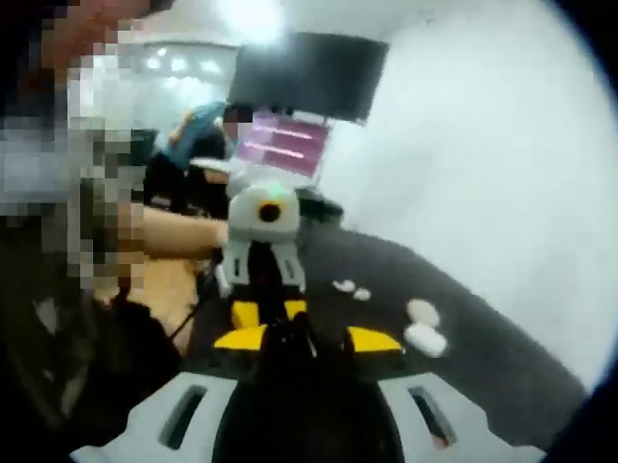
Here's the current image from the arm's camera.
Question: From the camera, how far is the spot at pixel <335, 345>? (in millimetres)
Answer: 189 millimetres

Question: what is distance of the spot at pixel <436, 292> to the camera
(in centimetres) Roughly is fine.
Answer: 40 centimetres

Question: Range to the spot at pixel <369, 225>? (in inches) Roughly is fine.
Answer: 44 inches

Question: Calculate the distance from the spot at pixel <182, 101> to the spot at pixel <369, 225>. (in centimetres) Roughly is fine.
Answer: 248 centimetres

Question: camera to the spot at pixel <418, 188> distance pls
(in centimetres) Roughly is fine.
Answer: 80 centimetres

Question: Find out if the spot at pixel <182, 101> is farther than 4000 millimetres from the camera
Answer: no

